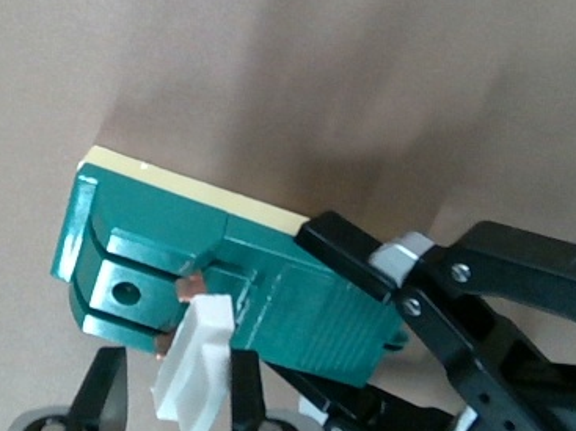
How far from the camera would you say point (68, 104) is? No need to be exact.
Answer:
~8 inches
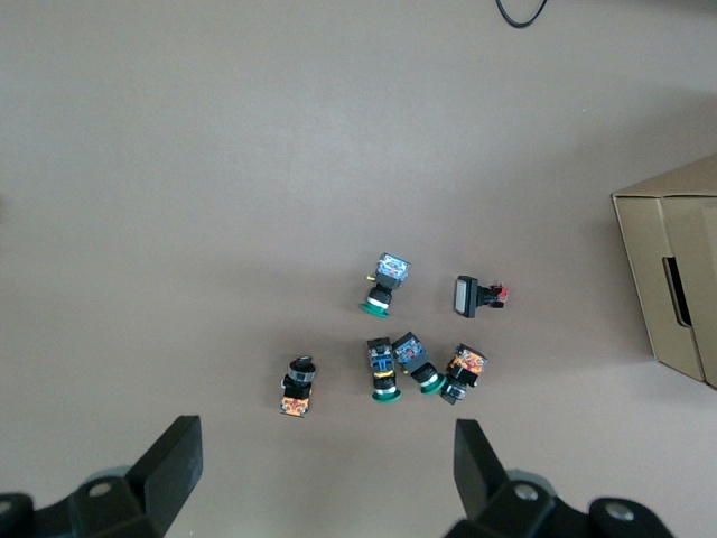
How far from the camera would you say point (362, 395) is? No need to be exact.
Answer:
~23 inches
